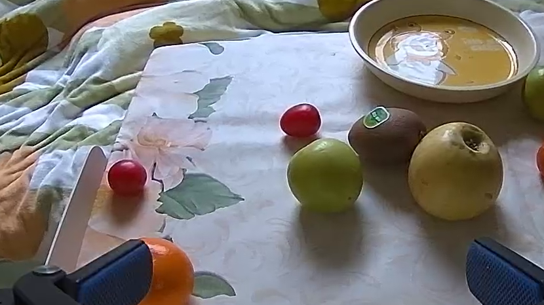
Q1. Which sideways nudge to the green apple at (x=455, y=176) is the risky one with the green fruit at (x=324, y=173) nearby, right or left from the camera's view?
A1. Left.

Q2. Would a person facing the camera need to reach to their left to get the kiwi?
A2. Yes.

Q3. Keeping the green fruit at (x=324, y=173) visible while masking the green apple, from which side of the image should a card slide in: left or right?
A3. Right.

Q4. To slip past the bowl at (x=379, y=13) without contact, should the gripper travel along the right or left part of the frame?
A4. Left.

